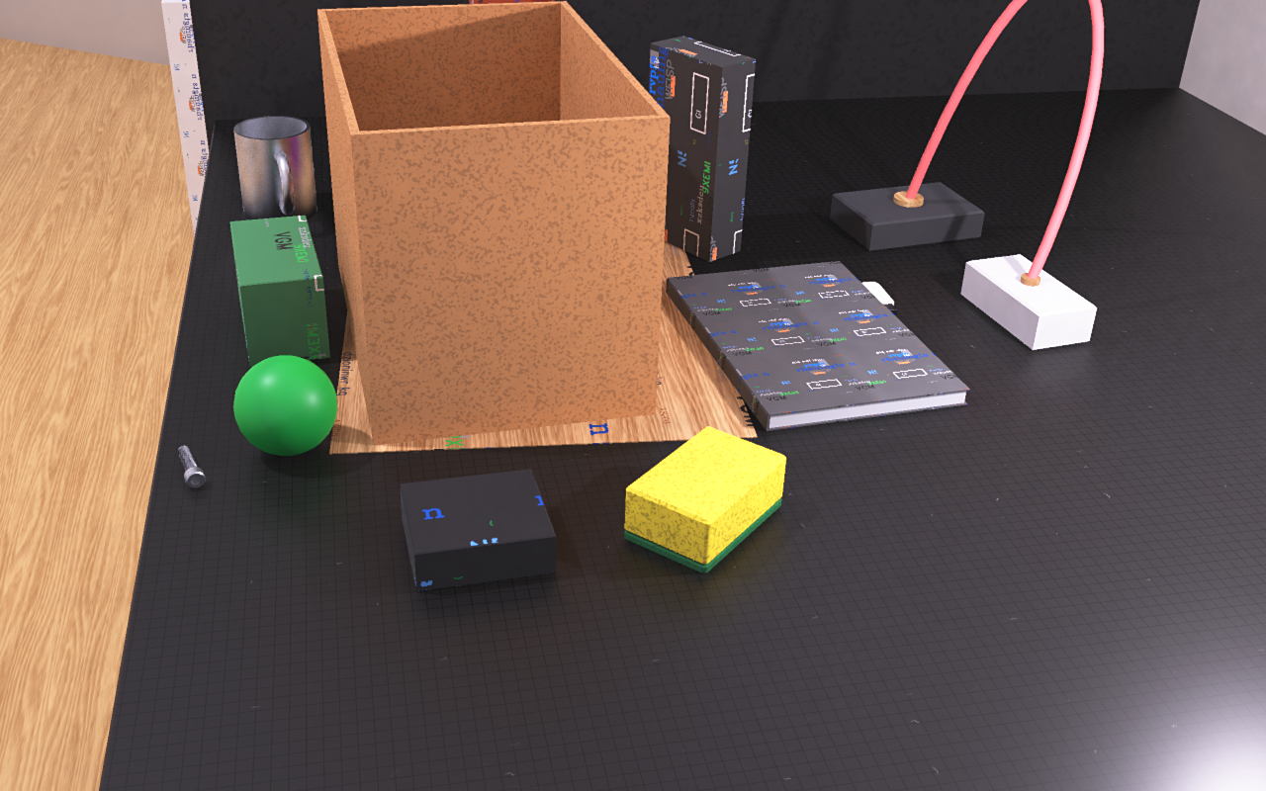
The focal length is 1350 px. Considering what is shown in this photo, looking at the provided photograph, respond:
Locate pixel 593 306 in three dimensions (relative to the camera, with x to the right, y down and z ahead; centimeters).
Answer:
(-2.6, -6.0, 90.9)

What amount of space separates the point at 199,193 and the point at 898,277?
2381 millimetres

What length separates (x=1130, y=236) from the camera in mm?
1284

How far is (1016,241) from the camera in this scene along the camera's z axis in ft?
4.15

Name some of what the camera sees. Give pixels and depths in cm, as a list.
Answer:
- ball (285,405): 86.2 cm
- box (704,141): 115.3 cm

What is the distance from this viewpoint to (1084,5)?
163.4 cm

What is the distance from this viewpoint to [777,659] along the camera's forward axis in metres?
0.74

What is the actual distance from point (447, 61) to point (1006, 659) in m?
0.65

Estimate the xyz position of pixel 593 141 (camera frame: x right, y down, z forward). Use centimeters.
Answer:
(-2.5, -16.0, 85.1)

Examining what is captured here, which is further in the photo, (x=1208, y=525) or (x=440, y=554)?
(x=1208, y=525)

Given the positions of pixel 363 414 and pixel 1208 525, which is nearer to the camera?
pixel 1208 525

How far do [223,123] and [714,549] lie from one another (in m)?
0.93

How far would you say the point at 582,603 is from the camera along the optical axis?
779 mm

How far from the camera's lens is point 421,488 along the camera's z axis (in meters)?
0.83

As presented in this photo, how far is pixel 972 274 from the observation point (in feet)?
3.72

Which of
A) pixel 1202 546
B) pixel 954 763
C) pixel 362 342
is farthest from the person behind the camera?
pixel 362 342

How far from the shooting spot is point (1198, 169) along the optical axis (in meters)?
1.45

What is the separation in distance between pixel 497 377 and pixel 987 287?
44.2 cm
